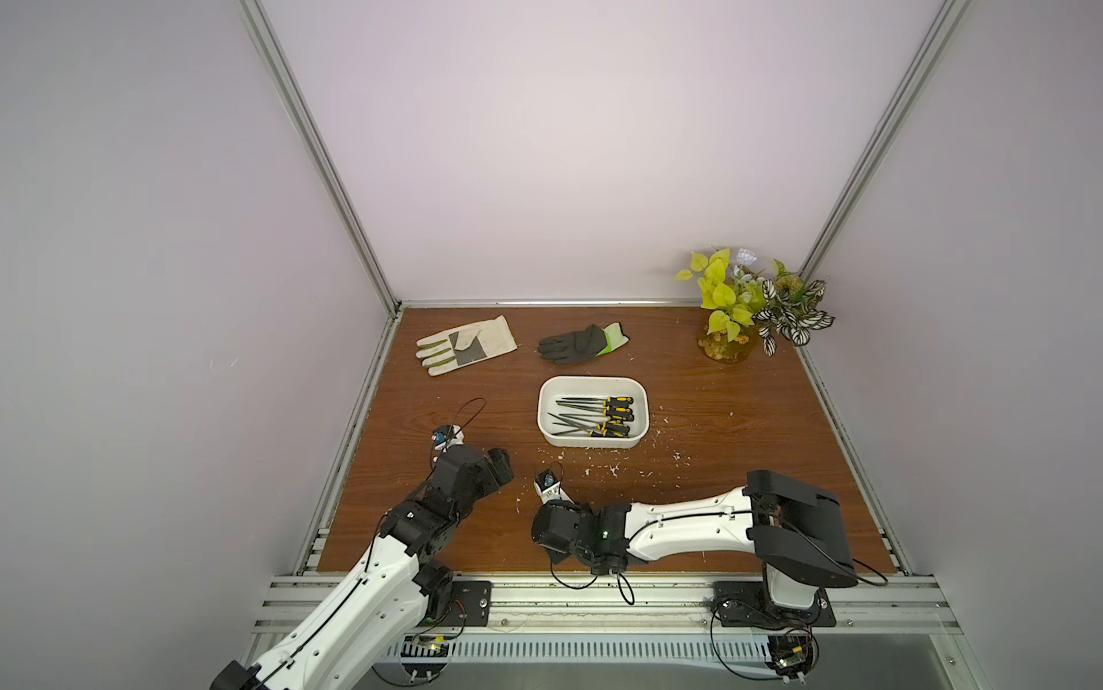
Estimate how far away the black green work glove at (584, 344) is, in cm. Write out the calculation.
Actual size ~ 24.2 cm
Edge pixels: (542, 354), (626, 333)
Size in the image = sqrt((626 - 542)**2 + (354 - 333)**2) = 87 px
Focal length ~ 420 px
Distance = focal length * actual size / size in the image = 420 * 24.2 / 87 = 116.8 cm
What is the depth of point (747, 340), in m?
1.026
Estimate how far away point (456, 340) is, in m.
1.153
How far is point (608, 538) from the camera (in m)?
0.583
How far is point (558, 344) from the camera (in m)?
1.128
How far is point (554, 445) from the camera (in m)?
0.942
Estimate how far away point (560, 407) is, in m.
1.017
